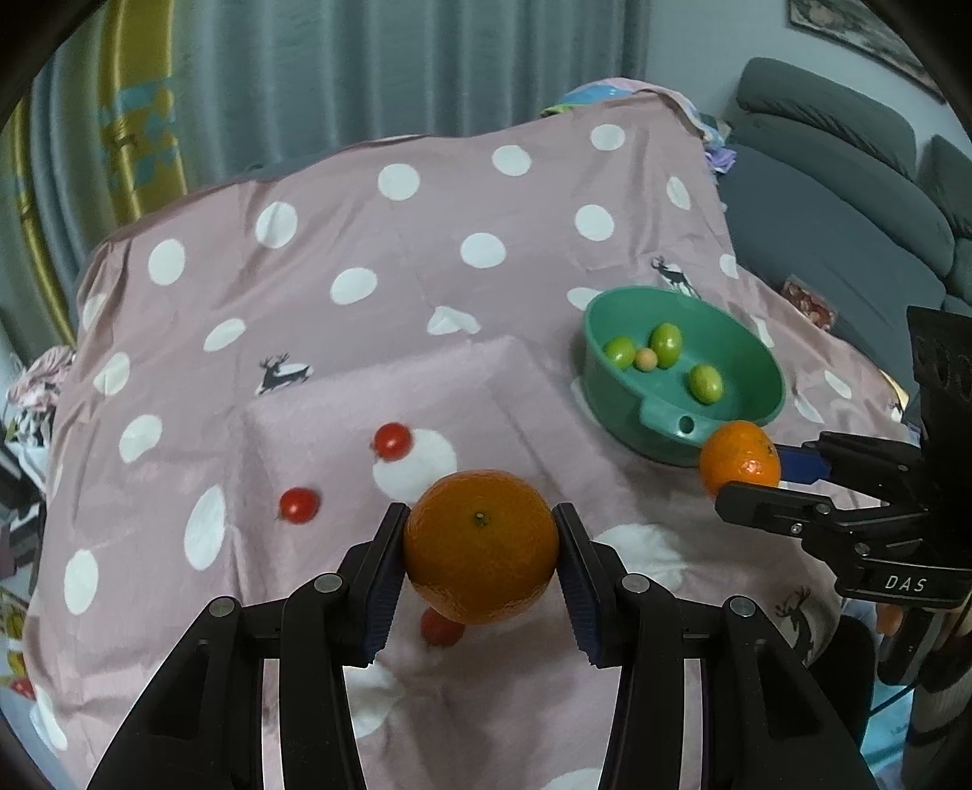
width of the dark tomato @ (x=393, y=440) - 1.2in.
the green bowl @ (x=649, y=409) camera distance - 9.5in.
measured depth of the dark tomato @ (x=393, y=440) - 11.5in.
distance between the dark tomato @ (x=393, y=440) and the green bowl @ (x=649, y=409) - 7.7in.
